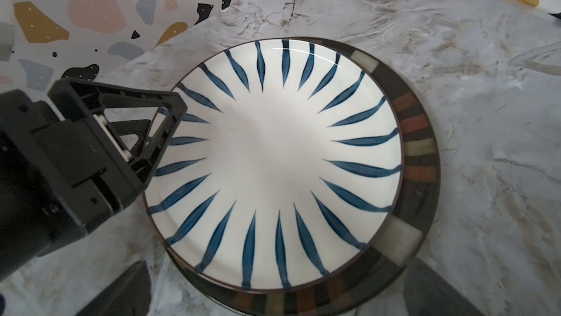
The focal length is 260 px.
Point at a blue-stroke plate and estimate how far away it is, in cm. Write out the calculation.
Location: (274, 187)
Endpoints: (245, 290), (312, 43)
Apparent size = sqrt((312 - 245)**2 + (290 - 43)**2) = 256 px
Physical size ~ 19.6 cm
Distance from the camera = focal length * physical size / apparent size = 260 * 19.6 / 256 = 19.9 cm
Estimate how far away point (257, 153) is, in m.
0.219
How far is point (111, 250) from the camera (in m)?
0.211
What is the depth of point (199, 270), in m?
0.162
